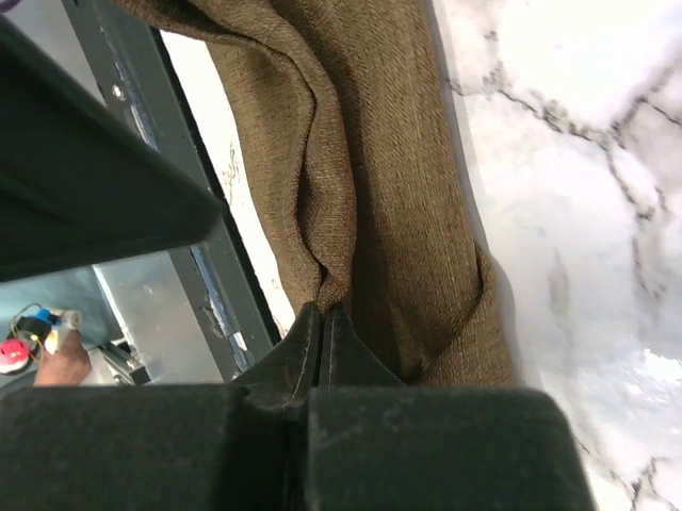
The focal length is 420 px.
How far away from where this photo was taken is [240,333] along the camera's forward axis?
323 millimetres

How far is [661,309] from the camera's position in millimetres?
101

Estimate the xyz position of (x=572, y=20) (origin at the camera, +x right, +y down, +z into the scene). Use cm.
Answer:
(5.1, -5.3, 9.2)

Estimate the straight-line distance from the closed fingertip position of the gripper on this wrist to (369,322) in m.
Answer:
0.017

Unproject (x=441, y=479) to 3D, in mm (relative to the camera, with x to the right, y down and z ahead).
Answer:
(7, 16, 29)

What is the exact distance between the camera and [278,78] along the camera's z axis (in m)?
0.147

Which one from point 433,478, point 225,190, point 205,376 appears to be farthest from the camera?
point 205,376

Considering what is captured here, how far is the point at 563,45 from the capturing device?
95 millimetres

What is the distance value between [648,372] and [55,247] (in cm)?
14.4

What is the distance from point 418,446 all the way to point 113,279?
0.672 m

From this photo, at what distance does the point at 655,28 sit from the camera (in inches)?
3.24

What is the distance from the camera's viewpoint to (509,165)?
0.376ft

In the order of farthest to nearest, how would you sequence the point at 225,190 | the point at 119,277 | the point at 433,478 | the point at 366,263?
the point at 119,277 → the point at 225,190 → the point at 366,263 → the point at 433,478

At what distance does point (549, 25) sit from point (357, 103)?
2.20 inches

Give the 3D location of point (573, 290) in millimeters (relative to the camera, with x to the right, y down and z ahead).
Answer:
(64, 9, 115)

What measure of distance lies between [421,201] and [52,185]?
3.67 inches

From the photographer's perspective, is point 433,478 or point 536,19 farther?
point 536,19

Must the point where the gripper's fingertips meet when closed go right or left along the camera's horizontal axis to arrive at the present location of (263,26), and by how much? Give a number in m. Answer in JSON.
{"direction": "left", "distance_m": 0.019}

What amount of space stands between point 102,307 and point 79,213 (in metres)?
0.906

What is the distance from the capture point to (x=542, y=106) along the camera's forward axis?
0.337 feet

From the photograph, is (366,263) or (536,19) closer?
(536,19)

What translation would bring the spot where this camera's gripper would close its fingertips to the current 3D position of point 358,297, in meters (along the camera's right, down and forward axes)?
(0.011, -0.005, 0.004)

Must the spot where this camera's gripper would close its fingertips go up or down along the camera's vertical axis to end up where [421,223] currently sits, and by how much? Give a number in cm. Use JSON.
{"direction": "up", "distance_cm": 3.0}

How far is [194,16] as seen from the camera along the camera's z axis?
0.140m

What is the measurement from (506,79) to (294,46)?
63 millimetres

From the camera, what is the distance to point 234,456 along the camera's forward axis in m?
0.041
